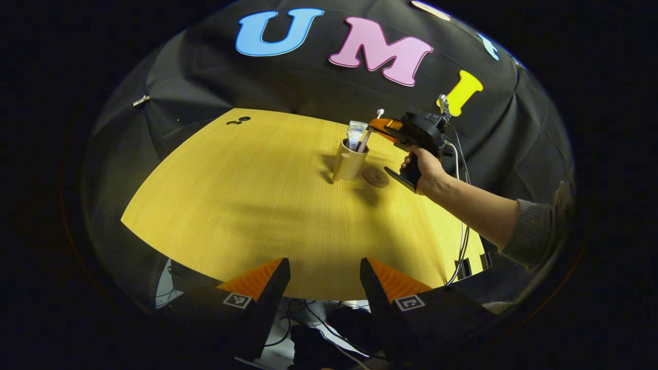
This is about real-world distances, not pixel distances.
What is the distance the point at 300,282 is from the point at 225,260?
0.143 metres

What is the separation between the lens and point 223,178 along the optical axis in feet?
1.153

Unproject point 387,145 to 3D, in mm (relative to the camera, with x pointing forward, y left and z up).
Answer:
(682, -267, 219)

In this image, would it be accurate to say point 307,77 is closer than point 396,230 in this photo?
No

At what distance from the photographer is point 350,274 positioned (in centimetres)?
27.6

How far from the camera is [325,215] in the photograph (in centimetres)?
35.8

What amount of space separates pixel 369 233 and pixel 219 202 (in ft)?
1.138

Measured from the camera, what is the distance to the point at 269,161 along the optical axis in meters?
0.434

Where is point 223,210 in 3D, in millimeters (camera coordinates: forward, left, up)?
(295, 221, -54)

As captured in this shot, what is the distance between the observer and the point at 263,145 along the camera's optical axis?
47.6 cm

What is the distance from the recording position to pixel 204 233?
0.247 m

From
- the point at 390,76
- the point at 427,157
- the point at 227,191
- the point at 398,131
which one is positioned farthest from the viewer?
the point at 390,76

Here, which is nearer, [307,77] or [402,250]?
[402,250]

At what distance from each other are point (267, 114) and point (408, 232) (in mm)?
745

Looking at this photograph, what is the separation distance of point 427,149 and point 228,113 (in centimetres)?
78.3

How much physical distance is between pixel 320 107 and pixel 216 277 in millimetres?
753

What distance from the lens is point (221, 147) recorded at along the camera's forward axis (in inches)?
16.73

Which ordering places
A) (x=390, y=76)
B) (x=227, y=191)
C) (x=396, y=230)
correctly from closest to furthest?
(x=227, y=191) → (x=396, y=230) → (x=390, y=76)

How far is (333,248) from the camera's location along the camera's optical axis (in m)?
0.307

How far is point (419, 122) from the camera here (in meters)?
0.242

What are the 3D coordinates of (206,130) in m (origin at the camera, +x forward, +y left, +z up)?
(0.472, 0.471, 0.257)

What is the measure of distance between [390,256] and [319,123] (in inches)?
24.68

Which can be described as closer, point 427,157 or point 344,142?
point 427,157
